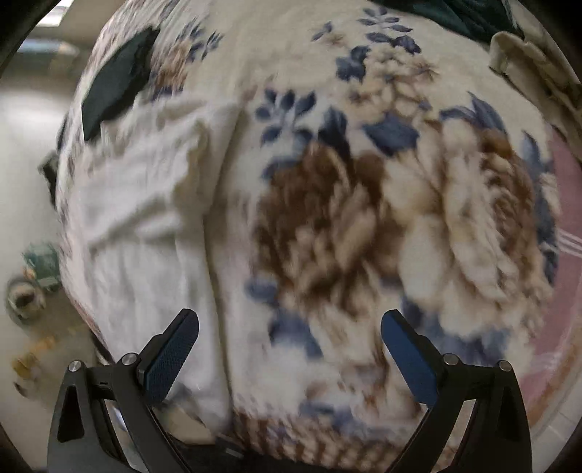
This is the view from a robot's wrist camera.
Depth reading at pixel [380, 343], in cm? It's roughly 19.4 cm from the lens.
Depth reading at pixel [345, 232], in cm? It's roughly 19.4 cm from the lens.
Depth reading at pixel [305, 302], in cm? It's roughly 21.4 cm from the lens.
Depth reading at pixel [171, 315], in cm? It's roughly 27.3 cm from the lens.
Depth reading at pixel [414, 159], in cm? It's roughly 16.4 cm from the lens.
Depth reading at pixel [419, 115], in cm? It's roughly 15.5 cm from the lens.
